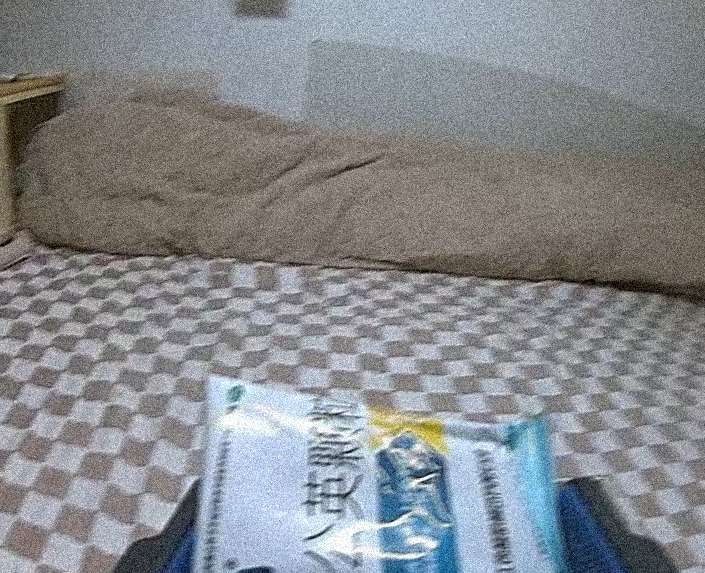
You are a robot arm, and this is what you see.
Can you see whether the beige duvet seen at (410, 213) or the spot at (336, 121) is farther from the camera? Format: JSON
{"result": "spot at (336, 121)"}

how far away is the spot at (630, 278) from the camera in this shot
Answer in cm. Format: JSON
{"result_cm": 99.0}

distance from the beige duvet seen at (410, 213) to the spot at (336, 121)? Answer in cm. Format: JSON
{"result_cm": 35.1}

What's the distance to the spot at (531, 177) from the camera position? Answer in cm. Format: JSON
{"result_cm": 105.4}

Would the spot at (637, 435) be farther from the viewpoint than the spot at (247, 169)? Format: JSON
{"result": false}

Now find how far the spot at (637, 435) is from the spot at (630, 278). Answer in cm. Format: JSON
{"result_cm": 48.9}

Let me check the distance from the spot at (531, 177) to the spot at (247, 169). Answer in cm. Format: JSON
{"result_cm": 57.1}

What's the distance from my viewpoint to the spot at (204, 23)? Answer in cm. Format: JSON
{"result_cm": 109.3}

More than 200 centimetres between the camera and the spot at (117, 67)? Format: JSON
{"result": false}

